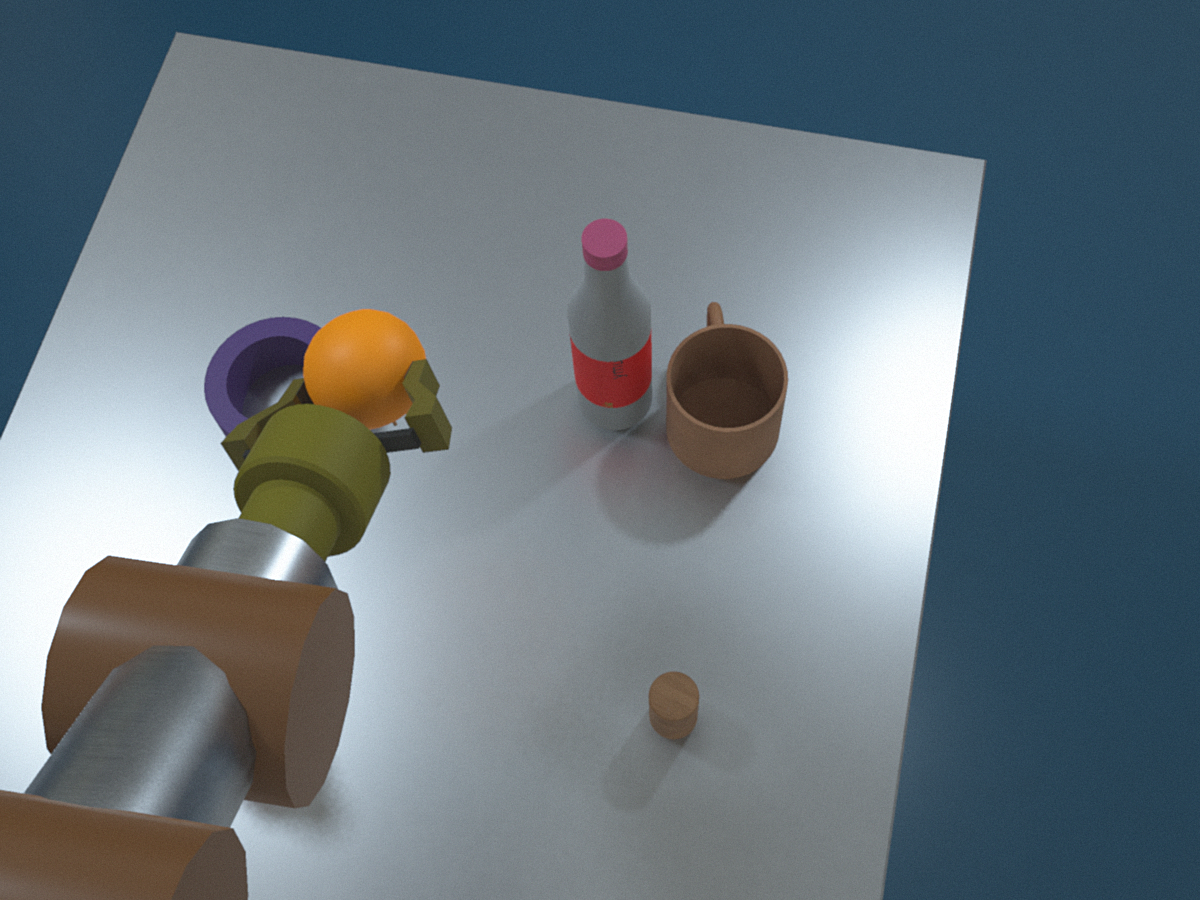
[request] How far into the scene is the cylinder near (673, 705), counting from the camera? (Unit: mm)
[reply] ~996 mm
[request] How far into the scene is the mug near (725, 396), counting from the camera? (Unit: mm)
[reply] ~1150 mm
[request] How far into the scene is the bottle near (610, 332), counting from the camera? (Unit: mm)
[reply] ~1011 mm
[request] How far into the scene is the point at (216, 734), counting from the camera? (Unit: mm)
[reply] ~617 mm
[request] How far into the scene is the point at (657, 314), counting from the camera? (Unit: mm)
[reply] ~1188 mm
[request] How far into the scene is the point at (252, 566), counting from the camera? (Unit: mm)
[reply] ~700 mm
[request] Compare the depth of the point at (107, 541) and the point at (207, 740). Which is farther?
[reply] the point at (107, 541)
